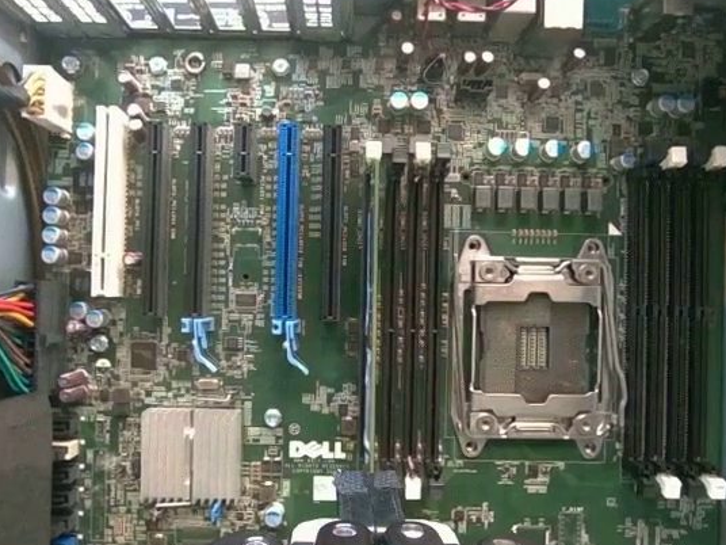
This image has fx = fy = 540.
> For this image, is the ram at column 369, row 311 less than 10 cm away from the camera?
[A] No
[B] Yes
[A] No
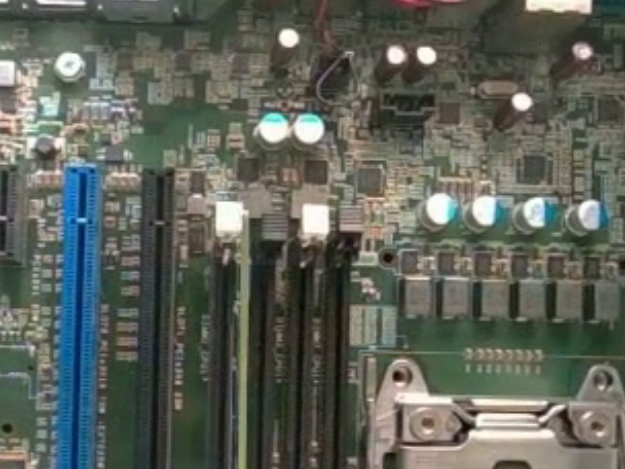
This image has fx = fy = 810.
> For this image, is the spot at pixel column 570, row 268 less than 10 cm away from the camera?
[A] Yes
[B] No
[B] No
